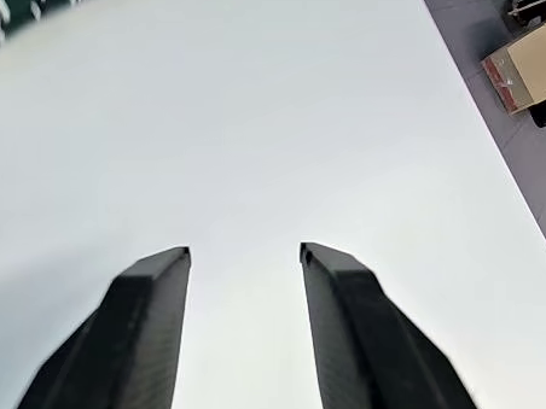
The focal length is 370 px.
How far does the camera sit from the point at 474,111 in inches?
12.34

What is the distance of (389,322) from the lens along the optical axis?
0.066 m

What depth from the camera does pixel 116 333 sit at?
0.061m

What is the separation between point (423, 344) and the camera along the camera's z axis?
6.4 centimetres

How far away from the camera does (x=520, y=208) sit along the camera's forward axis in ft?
1.002
